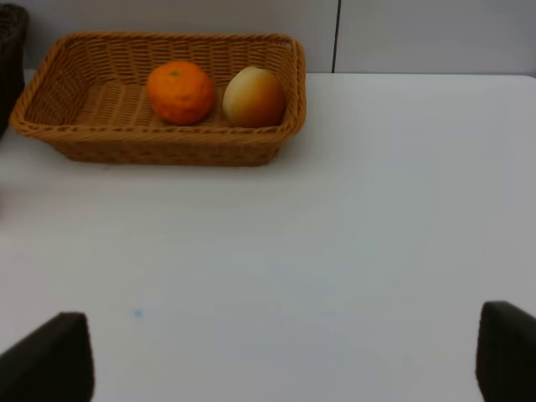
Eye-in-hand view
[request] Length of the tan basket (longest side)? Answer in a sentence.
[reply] It measures roughly 30.0 cm.
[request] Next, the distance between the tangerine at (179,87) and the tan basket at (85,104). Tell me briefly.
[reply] About 14.5 cm apart.
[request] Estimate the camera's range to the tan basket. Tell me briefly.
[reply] About 62.6 cm.
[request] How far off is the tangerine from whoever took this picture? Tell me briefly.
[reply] 55.8 cm.
